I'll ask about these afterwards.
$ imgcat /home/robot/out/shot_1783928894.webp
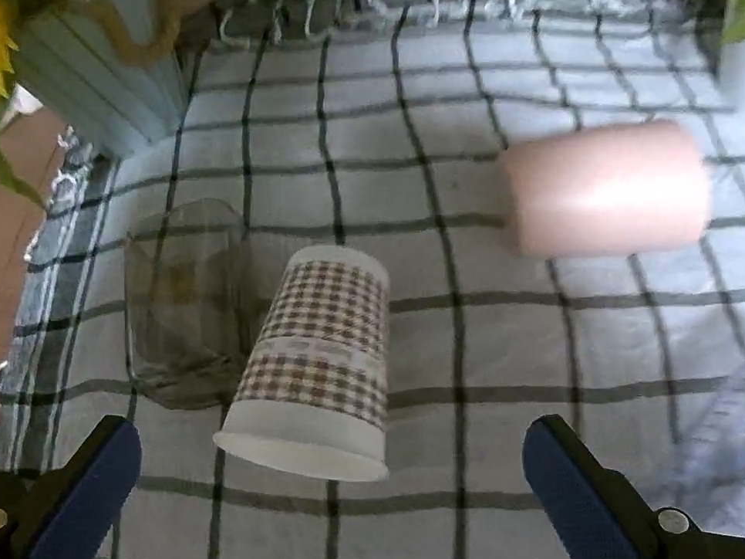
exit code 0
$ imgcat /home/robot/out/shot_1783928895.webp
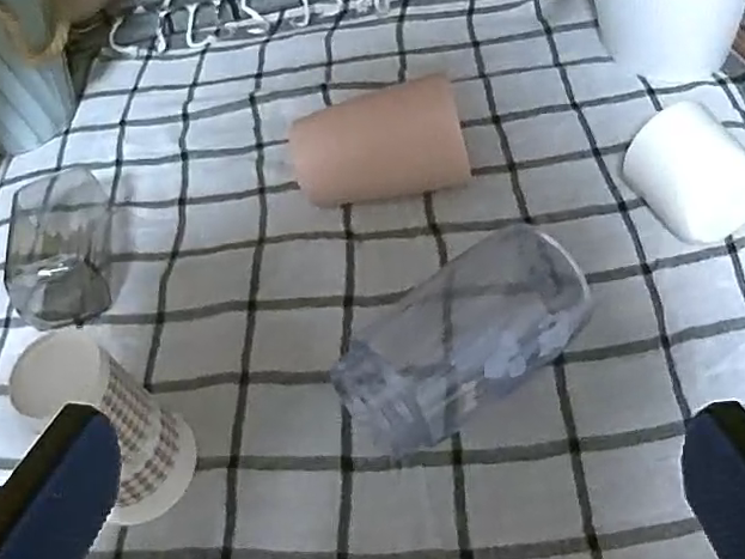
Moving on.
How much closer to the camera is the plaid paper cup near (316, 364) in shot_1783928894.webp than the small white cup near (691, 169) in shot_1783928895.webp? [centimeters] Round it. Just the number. 21
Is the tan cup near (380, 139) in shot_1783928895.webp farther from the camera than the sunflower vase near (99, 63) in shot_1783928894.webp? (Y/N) Y
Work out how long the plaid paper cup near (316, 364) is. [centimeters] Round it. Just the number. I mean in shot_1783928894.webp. 10
